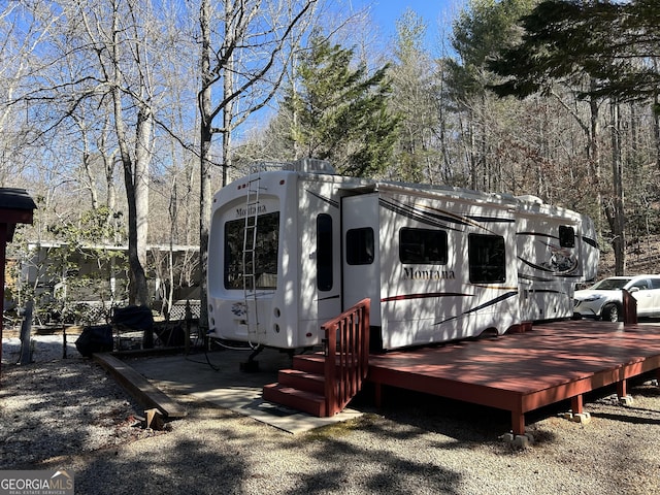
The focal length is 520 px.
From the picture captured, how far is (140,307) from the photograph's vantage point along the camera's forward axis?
9617mm

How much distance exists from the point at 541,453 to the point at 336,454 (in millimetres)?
1712

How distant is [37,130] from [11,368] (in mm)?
4686

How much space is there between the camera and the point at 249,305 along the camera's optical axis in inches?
263

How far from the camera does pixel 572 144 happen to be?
25.1m

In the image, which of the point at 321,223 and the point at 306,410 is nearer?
the point at 306,410

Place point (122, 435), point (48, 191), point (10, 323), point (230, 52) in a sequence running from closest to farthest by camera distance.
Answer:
1. point (122, 435)
2. point (230, 52)
3. point (10, 323)
4. point (48, 191)

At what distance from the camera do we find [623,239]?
2128 cm

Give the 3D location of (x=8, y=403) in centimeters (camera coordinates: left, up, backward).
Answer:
(374, -182, -609)

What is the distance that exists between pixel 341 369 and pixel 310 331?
98cm

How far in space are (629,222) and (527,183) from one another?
1347 centimetres

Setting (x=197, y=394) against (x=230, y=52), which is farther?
(x=230, y=52)

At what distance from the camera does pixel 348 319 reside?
5.55m

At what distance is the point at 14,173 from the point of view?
16828 mm

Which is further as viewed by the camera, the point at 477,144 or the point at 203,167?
the point at 477,144

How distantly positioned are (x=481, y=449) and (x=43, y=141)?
10.1 m

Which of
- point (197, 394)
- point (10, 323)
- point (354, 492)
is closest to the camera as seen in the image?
point (354, 492)

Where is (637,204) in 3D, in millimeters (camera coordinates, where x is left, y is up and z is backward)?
(-17251, 2398, -29297)

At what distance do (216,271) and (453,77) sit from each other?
22.2m

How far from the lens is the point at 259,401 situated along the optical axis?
6020mm

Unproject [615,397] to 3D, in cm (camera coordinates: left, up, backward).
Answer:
(-343, -181, -630)

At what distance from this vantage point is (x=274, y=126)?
21.0m

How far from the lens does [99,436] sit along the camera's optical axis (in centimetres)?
490
